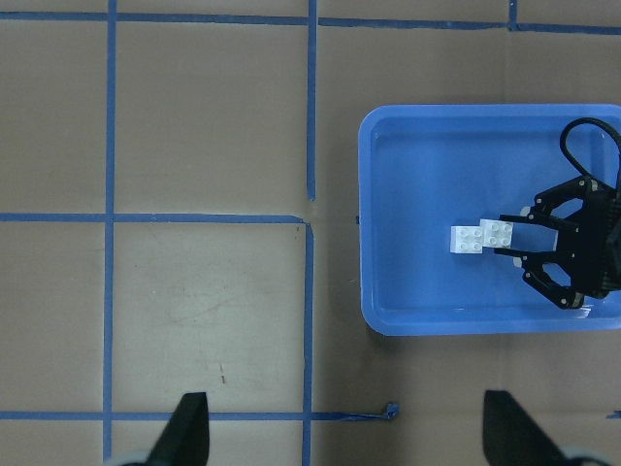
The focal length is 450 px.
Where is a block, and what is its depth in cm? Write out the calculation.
Location: (467, 238)
Edge pixels: (451, 239), (482, 239)
Apparent span = 482 - 451 = 31 px
Real span ≈ 3.6 cm
Depth = focal length * real span / apparent span = 450 * 3.6 / 31 = 52.3 cm
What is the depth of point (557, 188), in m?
0.470
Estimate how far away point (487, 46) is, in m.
0.552
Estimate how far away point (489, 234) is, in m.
0.528
